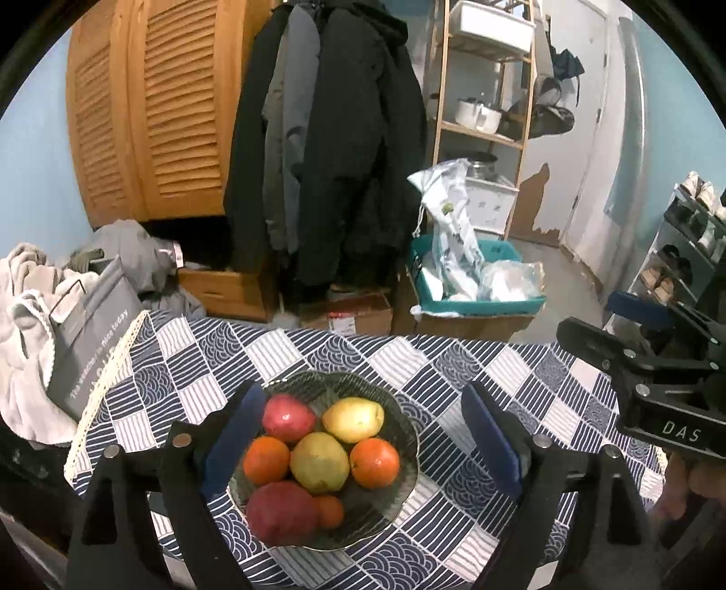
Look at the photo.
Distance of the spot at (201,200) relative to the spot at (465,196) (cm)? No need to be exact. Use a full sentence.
A string stretched from the spot at (465,196) to the spot at (201,200) would measure 73 centimeters.
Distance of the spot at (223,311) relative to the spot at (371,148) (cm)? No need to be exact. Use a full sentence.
A string stretched from the spot at (371,148) to the spot at (223,311) would measure 75 centimeters.
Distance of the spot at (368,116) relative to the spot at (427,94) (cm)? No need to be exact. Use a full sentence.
A string stretched from the spot at (427,94) to the spot at (368,116) would measure 55 centimeters.
